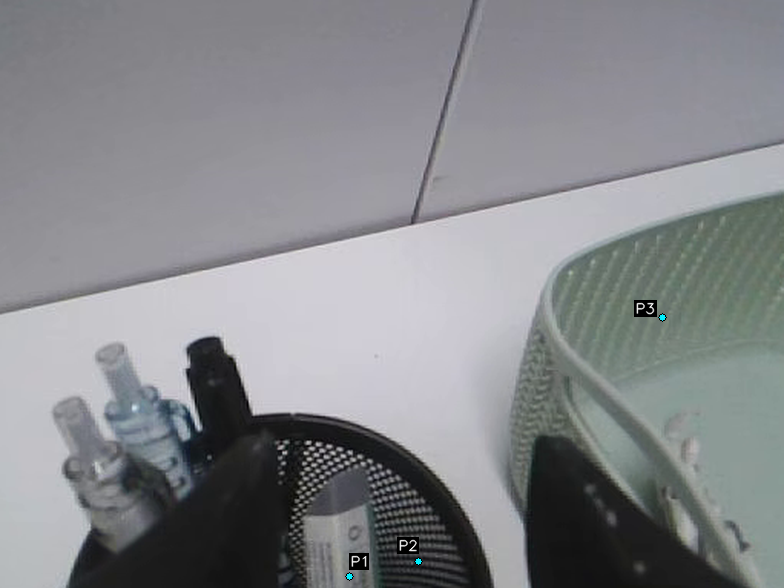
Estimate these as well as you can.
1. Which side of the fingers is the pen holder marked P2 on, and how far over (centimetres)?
right by 0.4
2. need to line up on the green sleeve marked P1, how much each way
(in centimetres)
left by 1.1, then down by 4.7
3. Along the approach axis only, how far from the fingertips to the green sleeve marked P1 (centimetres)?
3.2
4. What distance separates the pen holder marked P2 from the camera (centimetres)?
17.1
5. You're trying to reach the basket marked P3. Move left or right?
right
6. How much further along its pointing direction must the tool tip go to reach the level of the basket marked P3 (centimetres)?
18.6
